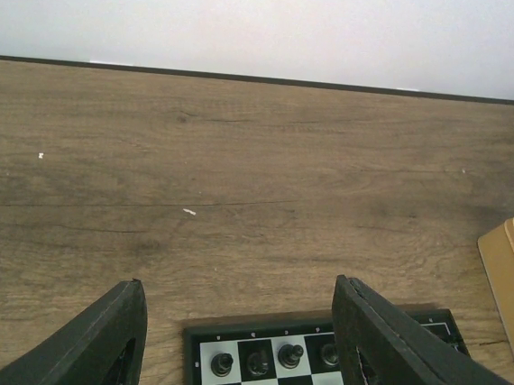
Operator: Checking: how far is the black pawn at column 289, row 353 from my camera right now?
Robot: 308 mm, roughly.
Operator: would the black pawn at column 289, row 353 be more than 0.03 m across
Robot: no
